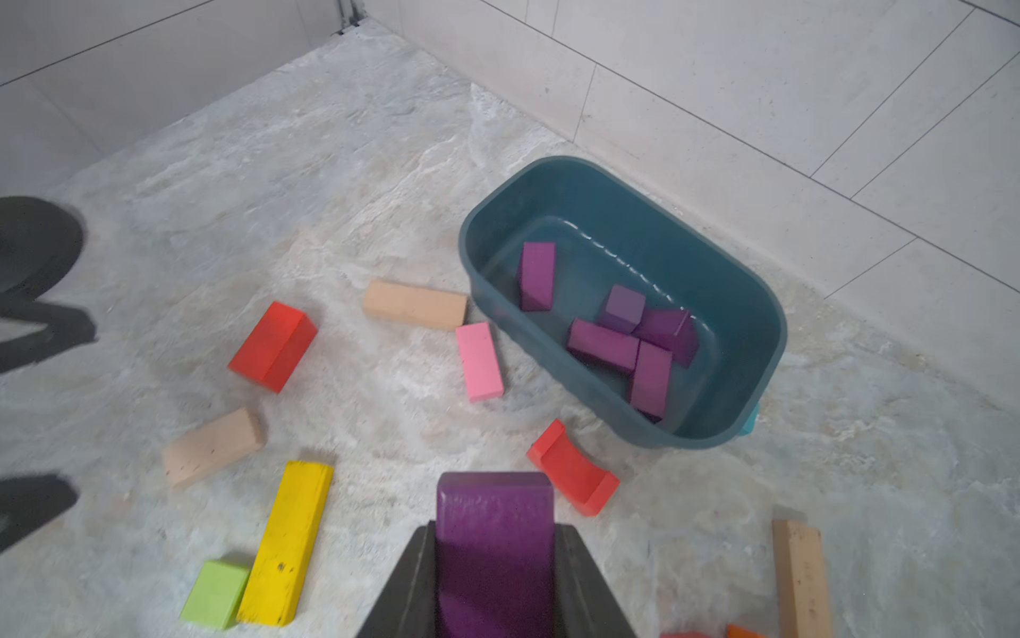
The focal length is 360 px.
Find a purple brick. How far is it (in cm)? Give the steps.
Pixel: (596, 344)
Edges: (569, 335), (636, 357)
Size in the image = sqrt((636 - 569)^2 + (357 - 335)^2) = 71 px
Real size ≈ 6.1 cm
Depth = focal length * real size / size in the image = 360 * 6.1 / 71 = 30.9 cm
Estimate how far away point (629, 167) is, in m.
0.433
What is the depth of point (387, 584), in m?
0.070
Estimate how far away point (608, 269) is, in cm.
36.5
